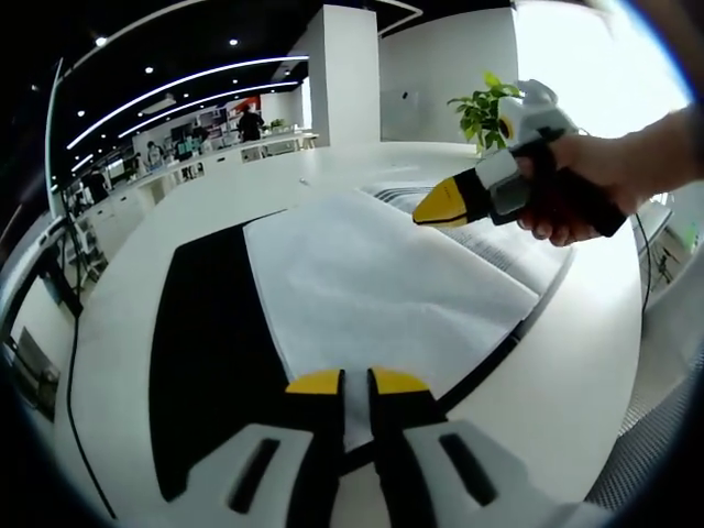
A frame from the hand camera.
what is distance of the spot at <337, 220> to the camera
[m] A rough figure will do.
0.28 metres.
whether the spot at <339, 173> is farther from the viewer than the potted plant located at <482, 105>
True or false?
False.
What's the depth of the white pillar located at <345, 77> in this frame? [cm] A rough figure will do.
212 centimetres.
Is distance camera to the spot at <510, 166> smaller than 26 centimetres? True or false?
True.
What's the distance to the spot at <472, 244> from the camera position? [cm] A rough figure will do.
21 centimetres.
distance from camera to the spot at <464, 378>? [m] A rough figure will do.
0.11 metres.
